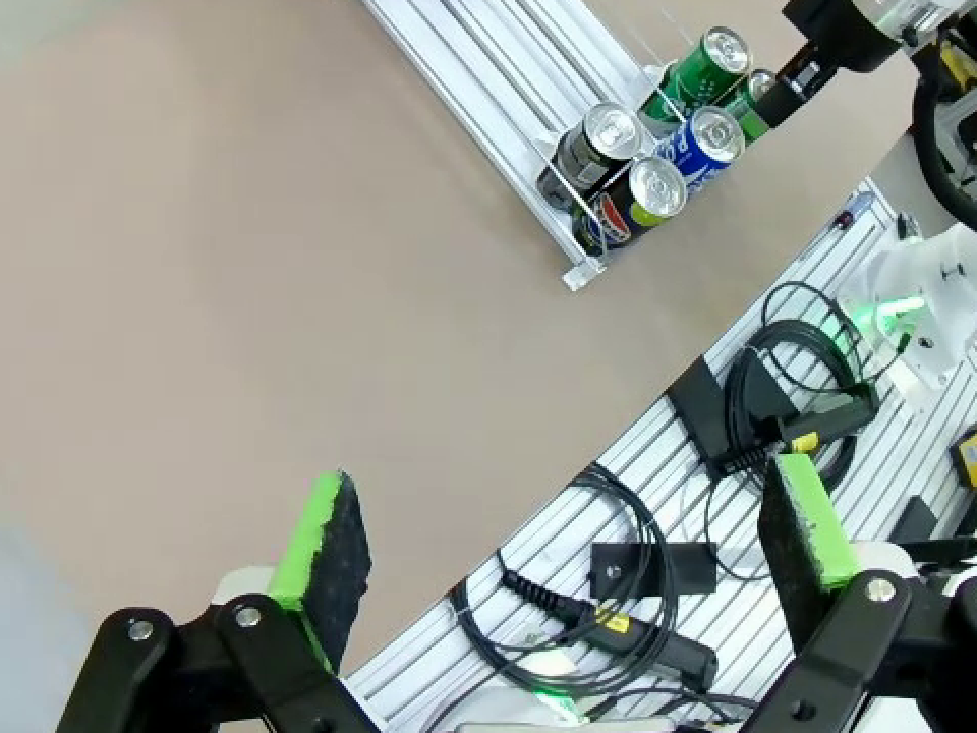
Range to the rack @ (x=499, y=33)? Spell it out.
Seven hundred eight millimetres.
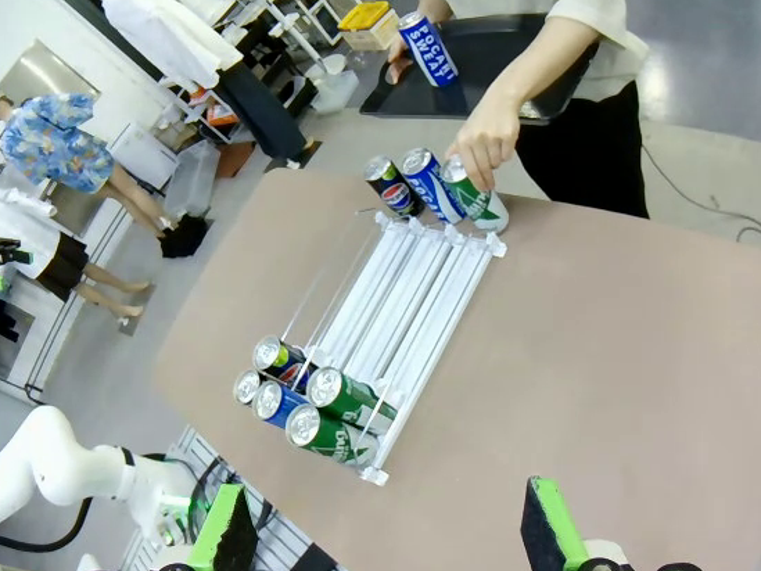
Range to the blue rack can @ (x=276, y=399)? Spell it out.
Six hundred twenty millimetres.
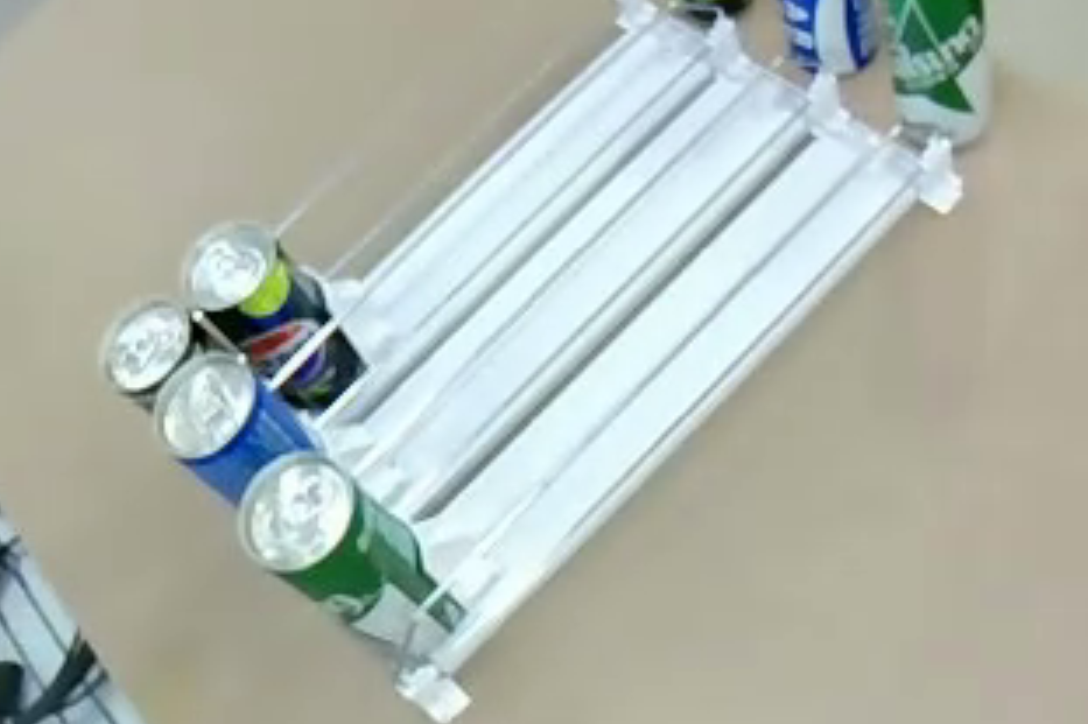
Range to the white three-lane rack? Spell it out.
Six hundred sixty-one millimetres.
